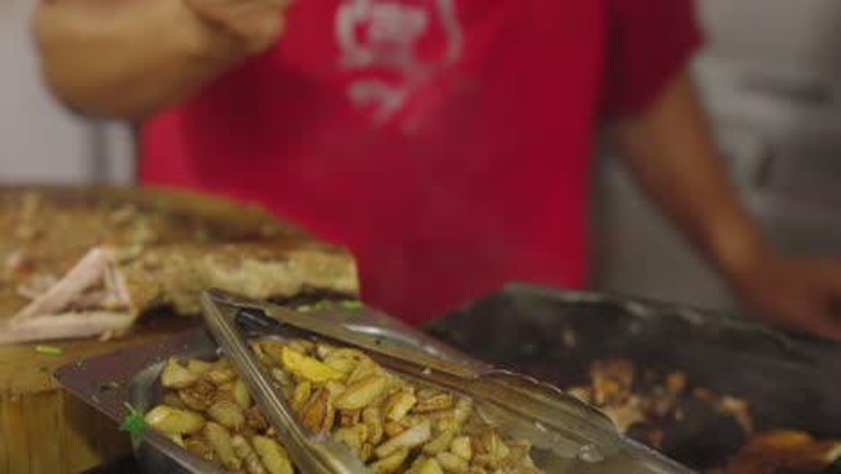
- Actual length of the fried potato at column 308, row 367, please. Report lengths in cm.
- It comes to about 4.5 centimeters.
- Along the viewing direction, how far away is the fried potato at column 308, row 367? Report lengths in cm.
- About 100.8 centimeters from the camera.
